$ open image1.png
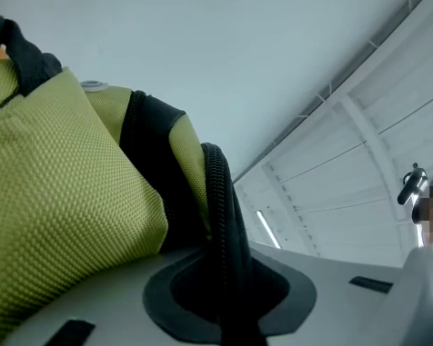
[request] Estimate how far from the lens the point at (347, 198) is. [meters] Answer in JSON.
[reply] {"answer_m": 1.5}
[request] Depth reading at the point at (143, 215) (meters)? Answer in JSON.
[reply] {"answer_m": 0.1}
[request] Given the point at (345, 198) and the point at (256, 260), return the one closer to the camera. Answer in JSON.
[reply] {"answer": "point at (256, 260)"}
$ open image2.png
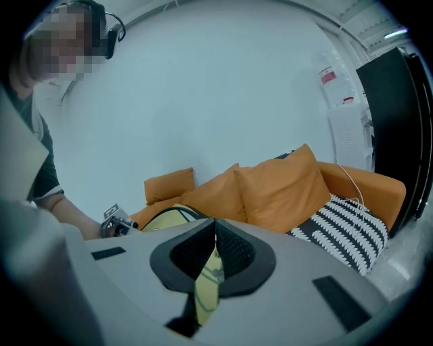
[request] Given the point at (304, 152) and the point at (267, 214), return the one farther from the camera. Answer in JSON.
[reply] {"answer": "point at (304, 152)"}
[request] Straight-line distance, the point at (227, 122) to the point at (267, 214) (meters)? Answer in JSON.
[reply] {"answer_m": 0.5}
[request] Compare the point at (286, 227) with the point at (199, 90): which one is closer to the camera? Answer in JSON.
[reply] {"answer": "point at (286, 227)"}
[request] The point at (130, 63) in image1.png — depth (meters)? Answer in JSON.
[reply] {"answer_m": 0.3}
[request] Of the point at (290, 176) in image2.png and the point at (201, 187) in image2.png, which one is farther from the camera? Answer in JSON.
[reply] {"answer": "point at (201, 187) in image2.png"}
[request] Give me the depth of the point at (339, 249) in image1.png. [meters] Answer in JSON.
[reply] {"answer_m": 1.7}
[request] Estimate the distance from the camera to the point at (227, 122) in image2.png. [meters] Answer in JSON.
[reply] {"answer_m": 0.6}
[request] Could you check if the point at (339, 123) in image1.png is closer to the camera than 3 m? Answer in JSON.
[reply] {"answer": true}
